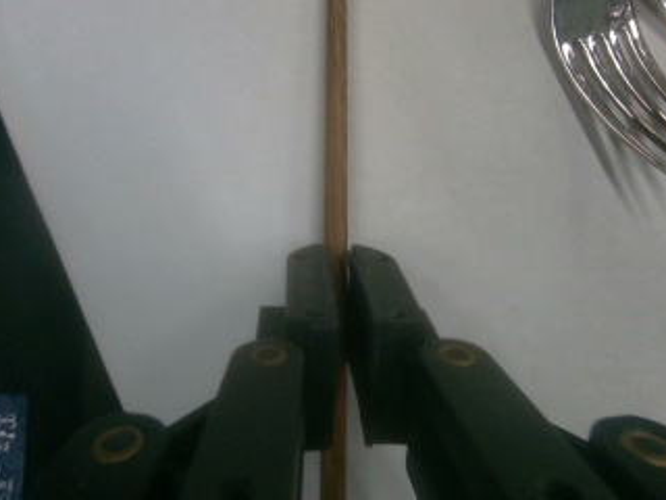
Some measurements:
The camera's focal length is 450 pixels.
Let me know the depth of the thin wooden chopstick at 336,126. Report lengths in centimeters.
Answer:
Around 11.8 cm.
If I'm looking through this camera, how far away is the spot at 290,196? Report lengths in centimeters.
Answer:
The spot at 290,196 sits about 11.7 cm away.
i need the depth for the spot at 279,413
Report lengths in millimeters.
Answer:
The spot at 279,413 sits about 56 mm away.
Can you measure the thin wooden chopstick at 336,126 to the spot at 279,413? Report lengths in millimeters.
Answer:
About 81 mm apart.
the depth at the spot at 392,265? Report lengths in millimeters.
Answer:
It's about 91 mm away.
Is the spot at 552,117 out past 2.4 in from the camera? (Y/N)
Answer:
Y
